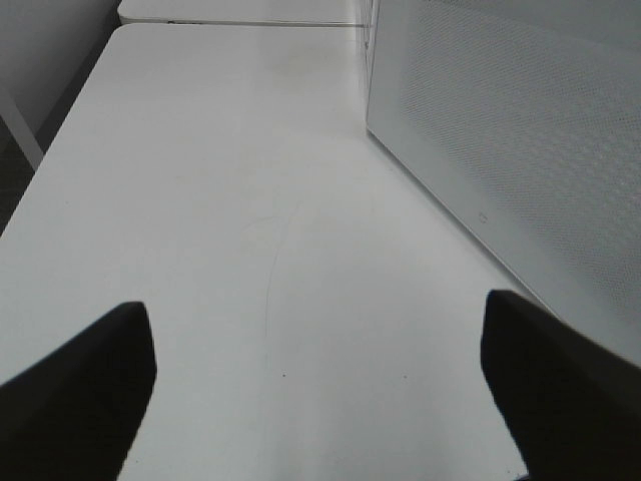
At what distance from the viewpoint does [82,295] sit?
0.42 metres

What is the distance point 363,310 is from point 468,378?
0.10 m

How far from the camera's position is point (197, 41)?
0.69m

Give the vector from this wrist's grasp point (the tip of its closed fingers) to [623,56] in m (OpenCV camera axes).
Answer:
(0.170, -0.122, 0.157)

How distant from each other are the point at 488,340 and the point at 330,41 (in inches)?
24.95

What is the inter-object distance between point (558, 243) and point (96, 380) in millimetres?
358

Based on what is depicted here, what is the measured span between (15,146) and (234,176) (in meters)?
0.32

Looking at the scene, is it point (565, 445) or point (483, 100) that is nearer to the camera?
point (565, 445)

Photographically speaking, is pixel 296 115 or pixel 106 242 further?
pixel 296 115

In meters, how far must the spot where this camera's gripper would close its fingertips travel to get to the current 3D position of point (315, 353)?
0.27

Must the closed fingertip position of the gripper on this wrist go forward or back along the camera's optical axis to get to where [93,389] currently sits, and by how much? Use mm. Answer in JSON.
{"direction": "back", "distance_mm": 29}

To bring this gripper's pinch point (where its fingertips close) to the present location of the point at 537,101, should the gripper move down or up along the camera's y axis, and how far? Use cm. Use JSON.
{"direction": "up", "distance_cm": 11.2}

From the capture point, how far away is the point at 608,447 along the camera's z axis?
7.5 cm

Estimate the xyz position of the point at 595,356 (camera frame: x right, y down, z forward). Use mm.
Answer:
(49, 24, 88)

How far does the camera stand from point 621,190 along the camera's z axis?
31.0 centimetres

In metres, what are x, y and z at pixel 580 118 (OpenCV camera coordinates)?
(0.167, -0.064, 0.318)

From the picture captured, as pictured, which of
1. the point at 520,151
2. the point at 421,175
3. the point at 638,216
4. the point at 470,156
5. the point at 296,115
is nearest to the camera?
the point at 638,216

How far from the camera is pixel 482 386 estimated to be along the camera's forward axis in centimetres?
37.0

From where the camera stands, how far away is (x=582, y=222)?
0.35 m

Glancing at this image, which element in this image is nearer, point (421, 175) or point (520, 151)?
point (520, 151)

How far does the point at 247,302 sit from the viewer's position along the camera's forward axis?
415mm

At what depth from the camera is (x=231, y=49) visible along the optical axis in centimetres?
67.3

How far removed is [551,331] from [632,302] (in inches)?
11.44

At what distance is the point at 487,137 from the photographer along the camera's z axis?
1.307 ft

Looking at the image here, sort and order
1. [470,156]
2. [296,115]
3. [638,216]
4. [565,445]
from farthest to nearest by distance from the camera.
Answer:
[296,115] > [470,156] > [638,216] > [565,445]

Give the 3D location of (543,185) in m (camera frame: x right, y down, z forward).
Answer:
(0.165, -0.024, 0.365)

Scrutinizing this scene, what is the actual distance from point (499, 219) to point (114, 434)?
1.243 feet
